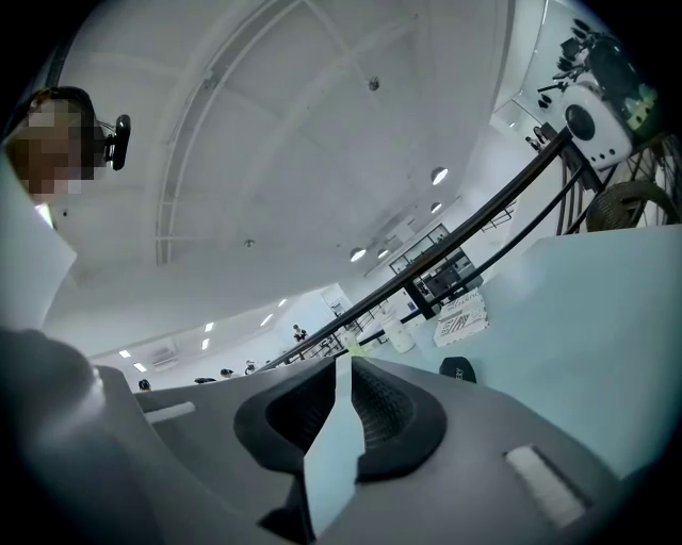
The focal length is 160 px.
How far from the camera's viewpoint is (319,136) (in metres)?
2.378

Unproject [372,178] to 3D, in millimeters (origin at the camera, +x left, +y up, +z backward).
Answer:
(-899, 2813, -4120)

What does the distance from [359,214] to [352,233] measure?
974 millimetres

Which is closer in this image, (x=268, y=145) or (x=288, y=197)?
(x=268, y=145)

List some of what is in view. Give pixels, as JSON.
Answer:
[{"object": "glasses case", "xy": [460, 368]}]

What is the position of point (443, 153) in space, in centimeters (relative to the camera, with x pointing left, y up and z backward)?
(-313.4, 375.7, -369.5)

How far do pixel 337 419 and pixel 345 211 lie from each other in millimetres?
5077

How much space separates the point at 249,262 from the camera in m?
3.628

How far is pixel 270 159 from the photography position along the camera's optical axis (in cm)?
226.8

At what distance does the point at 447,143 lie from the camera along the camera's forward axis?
125.20 inches

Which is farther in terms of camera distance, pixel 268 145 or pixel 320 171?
pixel 320 171

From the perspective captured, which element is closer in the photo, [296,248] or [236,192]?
[236,192]

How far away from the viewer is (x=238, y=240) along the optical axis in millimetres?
3301

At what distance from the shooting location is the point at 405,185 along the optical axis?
200.71 inches

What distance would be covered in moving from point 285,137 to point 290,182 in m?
0.938

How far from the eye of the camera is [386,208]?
19.371 feet

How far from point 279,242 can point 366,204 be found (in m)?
3.037

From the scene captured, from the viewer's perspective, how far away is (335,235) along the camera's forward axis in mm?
5658
